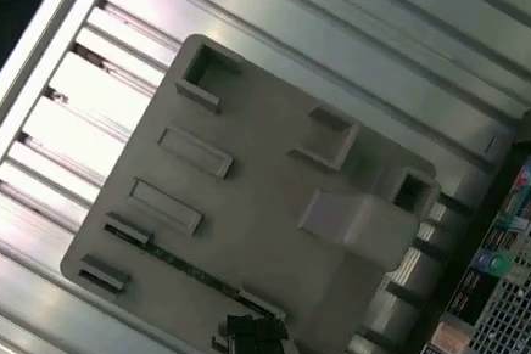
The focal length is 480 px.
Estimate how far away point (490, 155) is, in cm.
37.0
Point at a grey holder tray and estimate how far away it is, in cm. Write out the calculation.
Location: (238, 183)
Opposite edges: (123, 150), (375, 291)
Apparent span = √((375 − 123)² + (291 − 150)²) = 289 px
Physical span ≈ 21.5 cm
Depth = focal length × physical span / apparent span = 480 × 21.5 / 289 = 35.7 cm
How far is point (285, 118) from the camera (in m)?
0.361
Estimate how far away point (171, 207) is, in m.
0.348
